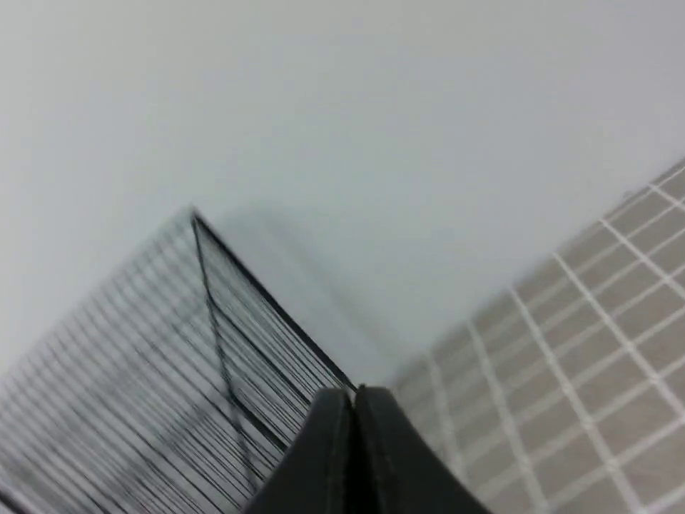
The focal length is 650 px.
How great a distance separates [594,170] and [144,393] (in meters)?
0.47

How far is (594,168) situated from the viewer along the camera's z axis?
0.57m

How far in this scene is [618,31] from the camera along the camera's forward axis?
1.744 ft

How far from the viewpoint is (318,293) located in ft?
1.98

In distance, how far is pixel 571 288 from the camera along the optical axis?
1.865 feet

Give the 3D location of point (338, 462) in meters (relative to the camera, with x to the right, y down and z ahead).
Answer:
(-0.001, 0.028, 0.088)

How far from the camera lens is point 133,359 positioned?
625mm

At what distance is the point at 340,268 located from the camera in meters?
0.59

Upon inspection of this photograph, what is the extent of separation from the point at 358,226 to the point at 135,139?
20.4 cm

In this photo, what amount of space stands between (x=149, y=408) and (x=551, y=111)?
0.47 m

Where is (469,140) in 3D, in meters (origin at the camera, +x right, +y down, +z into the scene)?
(0.109, -0.099, 0.557)

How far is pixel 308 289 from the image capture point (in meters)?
0.60

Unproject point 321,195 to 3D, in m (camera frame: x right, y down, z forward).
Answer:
(-0.018, -0.054, 0.566)

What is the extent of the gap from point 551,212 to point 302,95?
0.24 meters

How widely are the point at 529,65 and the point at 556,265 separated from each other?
18.5 cm

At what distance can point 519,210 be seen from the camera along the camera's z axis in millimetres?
582

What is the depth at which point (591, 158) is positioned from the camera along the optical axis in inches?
22.42

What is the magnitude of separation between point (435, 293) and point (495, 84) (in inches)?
7.58
